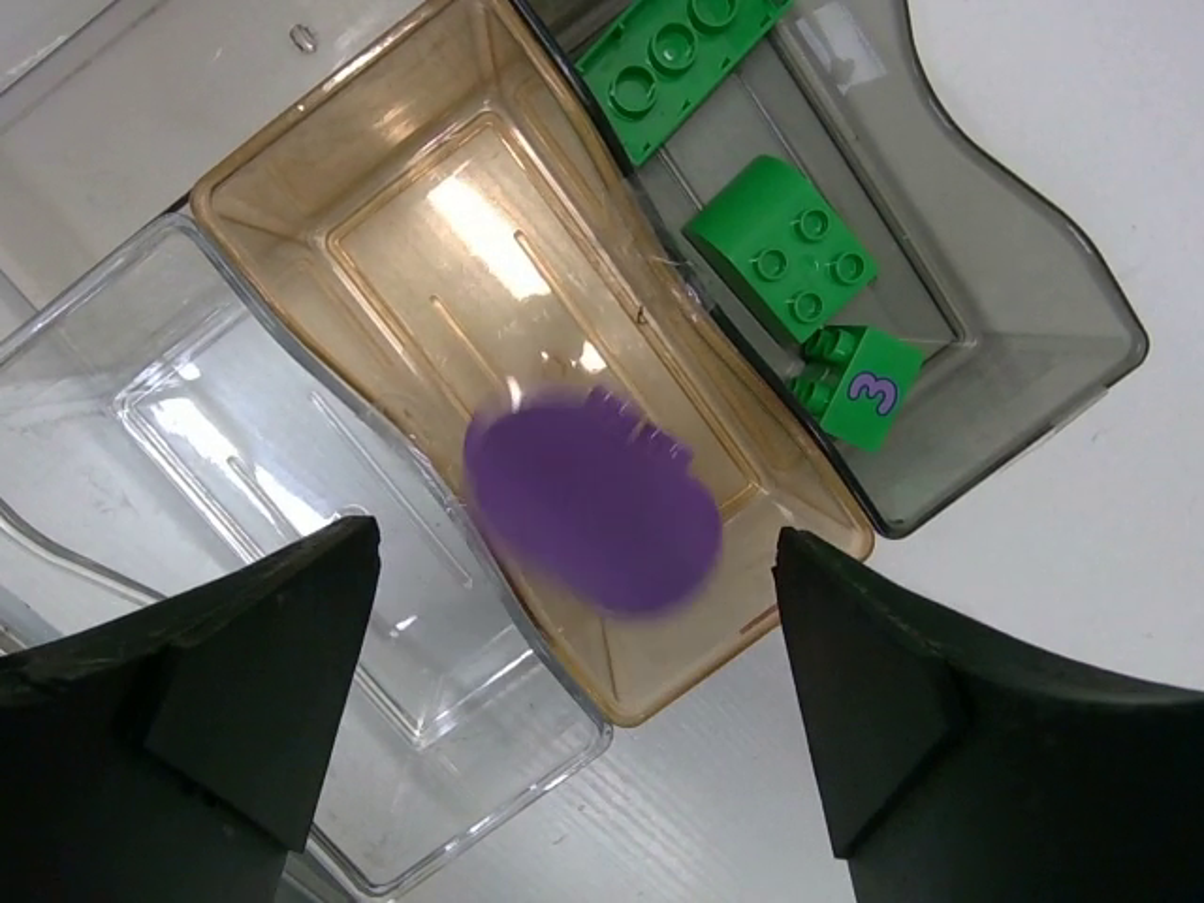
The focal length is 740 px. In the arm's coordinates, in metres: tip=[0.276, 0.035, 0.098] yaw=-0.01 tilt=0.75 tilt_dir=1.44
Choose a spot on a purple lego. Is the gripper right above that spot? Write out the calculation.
Purple lego: pixel (593, 499)
Spot straight below the gripper: (560, 498)
Offset right in the image ≈ 0.008 m
Offset up in the image ≈ 0.000 m
Image right, in the arm's axes = (cos(yaw), sin(yaw)) = (cos(-0.01), sin(-0.01)) = (1.000, -0.010)
Image up, in the arm's axes = (-sin(yaw), cos(yaw)) = (0.010, 1.000)
Move = offset right × image right + offset up × image up = 0.008 × (1.000, -0.010) + 0.000 × (0.010, 1.000) = (0.008, 0.000) m
Target = tip + move = (0.276, 0.035) + (0.008, 0.000) = (0.284, 0.035) m
Length of the move = √(0.008² + 0.000²) = 0.008 m
Lined up (within 0.02 m)? 0.008 < 0.02, so yes
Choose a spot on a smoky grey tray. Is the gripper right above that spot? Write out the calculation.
Smoky grey tray: pixel (1054, 281)
Spot straight below the gripper: (560, 498)
Offset right in the image ≈ 0.126 m
Offset up in the image ≈ 0.057 m
Image right, in the arm's axes = (cos(yaw), sin(yaw)) = (cos(-0.01), sin(-0.01)) = (1.000, -0.010)
Image up, in the arm's axes = (-sin(yaw), cos(yaw)) = (0.010, 1.000)
Move = offset right × image right + offset up × image up = 0.126 × (1.000, -0.010) + 0.057 × (0.010, 1.000) = (0.127, 0.056) m
Target = tip + move = (0.276, 0.035) + (0.127, 0.056) = (0.403, 0.091) m
Length of the move = √(0.127² + 0.056²) = 0.139 m
Lined up (within 0.02 m)? 0.139 ≥ 0.02, so no
